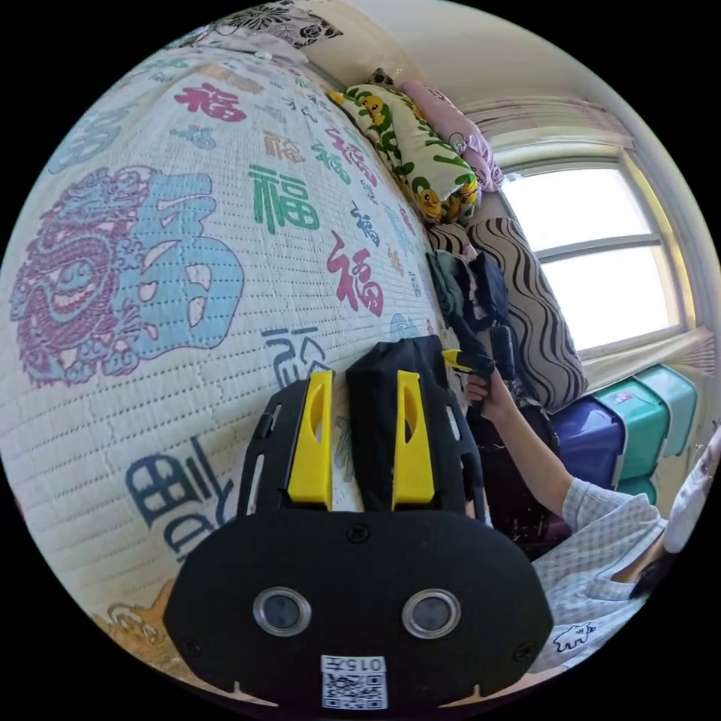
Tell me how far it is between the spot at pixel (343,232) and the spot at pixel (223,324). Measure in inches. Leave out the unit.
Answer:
9
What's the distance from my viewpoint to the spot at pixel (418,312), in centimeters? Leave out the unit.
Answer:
45
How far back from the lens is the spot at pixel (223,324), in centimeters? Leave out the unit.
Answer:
12
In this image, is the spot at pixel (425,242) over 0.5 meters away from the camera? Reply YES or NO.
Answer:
YES
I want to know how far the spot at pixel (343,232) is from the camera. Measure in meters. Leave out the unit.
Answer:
0.26
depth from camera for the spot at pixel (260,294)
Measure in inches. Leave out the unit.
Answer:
6
